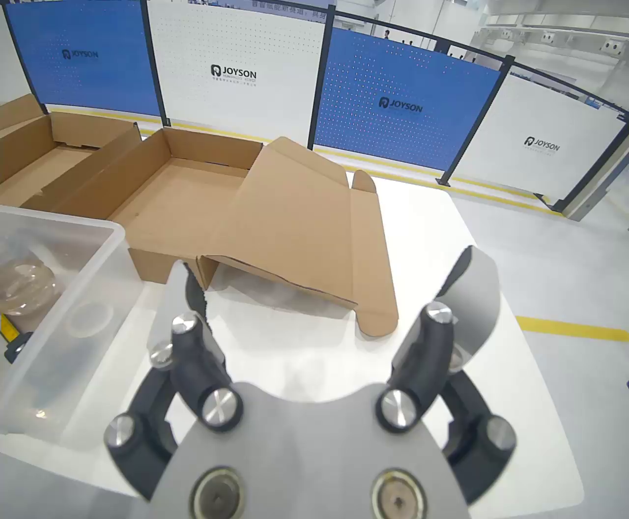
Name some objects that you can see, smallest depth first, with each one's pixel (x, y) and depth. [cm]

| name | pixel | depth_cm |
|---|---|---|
| open cardboard box | [281, 211] | 36.3 |
| white partition panel | [253, 74] | 197.4 |
| blue partition panel | [384, 98] | 200.6 |
| white partition panel | [532, 137] | 202.8 |

